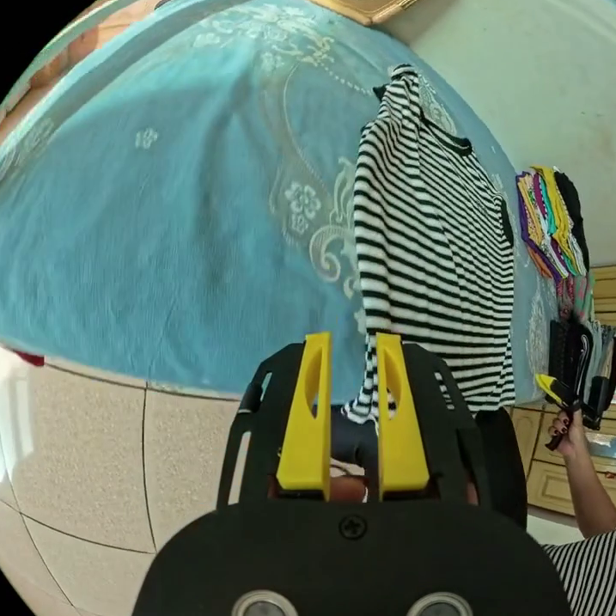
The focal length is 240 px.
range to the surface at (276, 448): 6.7 cm
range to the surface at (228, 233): 22.3 cm
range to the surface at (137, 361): 18.2 cm
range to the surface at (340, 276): 27.8 cm
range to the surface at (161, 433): 66.4 cm
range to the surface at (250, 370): 22.5 cm
